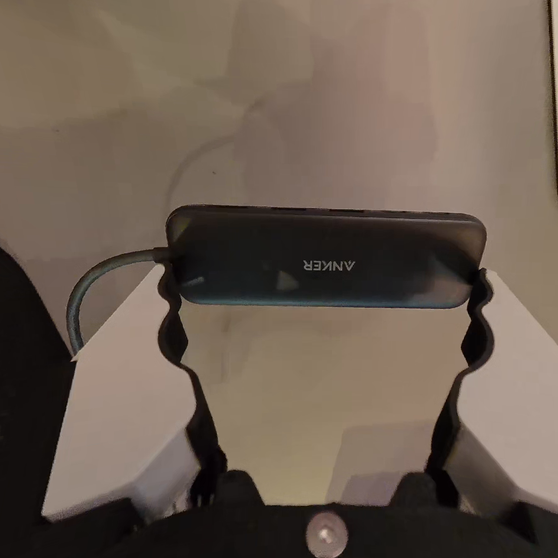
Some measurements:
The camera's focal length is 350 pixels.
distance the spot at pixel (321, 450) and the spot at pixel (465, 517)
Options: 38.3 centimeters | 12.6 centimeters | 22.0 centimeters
22.0 centimeters
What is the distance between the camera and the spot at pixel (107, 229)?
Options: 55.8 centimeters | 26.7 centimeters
26.7 centimeters
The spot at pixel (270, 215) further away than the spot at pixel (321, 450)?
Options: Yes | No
No
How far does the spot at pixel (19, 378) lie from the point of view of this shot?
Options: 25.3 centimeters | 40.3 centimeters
25.3 centimeters
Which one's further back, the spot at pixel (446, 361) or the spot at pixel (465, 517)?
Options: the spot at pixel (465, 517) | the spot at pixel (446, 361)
the spot at pixel (446, 361)
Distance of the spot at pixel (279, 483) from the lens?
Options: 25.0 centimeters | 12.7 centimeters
25.0 centimeters
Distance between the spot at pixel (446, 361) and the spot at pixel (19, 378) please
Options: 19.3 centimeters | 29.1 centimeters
29.1 centimeters
